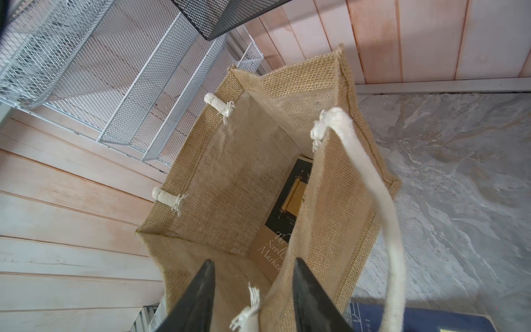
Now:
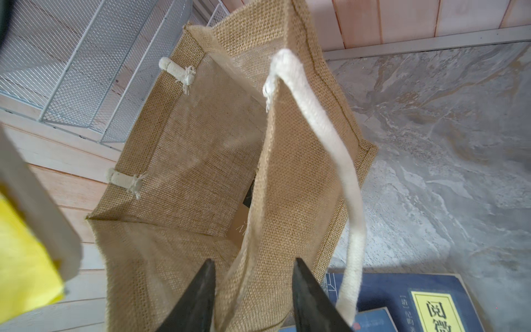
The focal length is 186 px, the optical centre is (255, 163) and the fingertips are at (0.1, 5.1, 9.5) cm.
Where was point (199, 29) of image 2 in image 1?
[245, 74]
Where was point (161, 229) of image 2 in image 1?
[194, 245]
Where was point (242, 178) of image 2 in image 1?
[265, 200]
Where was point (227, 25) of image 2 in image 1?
[275, 75]
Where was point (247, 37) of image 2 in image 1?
[290, 85]
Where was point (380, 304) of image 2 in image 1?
out of view
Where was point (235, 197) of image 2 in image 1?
[257, 218]
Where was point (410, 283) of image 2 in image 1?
[439, 320]
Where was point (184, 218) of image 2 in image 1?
[213, 236]
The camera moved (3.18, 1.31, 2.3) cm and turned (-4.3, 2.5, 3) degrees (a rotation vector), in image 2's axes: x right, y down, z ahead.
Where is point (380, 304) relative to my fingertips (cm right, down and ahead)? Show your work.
In image 1: out of view, so can't triangulate
Estimated depth ≈ 20.5 cm
Right of the camera ≈ 13.8 cm
Down from the camera ≈ 14.5 cm
From the fingertips = (right, down, depth) − fingertips = (13.8, 14.5, 20.5) − (0.1, 5.1, 9.5) = (13.7, 9.4, 11.0) cm
Between the fingers? no
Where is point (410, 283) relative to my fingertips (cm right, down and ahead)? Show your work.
In image 1: (439, 320)
Lens distortion: small, but non-square pixels can throw off triangulation
Estimated depth ≈ 19.6 cm
Right of the camera ≈ 16.4 cm
Down from the camera ≈ 11.8 cm
From the fingertips = (right, down, depth) − fingertips = (16.4, 11.8, 19.6) − (0.1, 5.1, 9.5) = (16.3, 6.7, 10.1) cm
Between the fingers? no
